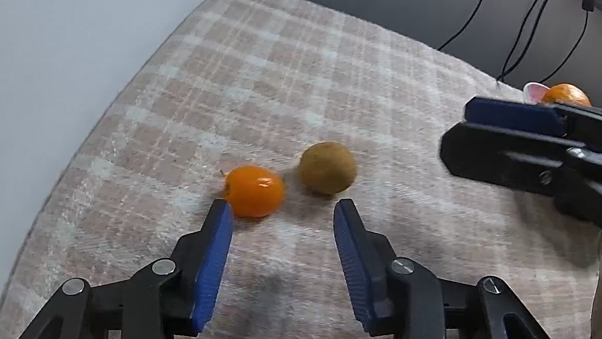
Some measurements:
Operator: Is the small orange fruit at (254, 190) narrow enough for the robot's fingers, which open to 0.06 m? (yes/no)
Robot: Yes
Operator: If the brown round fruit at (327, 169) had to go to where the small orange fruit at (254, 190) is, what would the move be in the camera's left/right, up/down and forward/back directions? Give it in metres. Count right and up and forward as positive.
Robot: -0.034, -0.007, -0.016
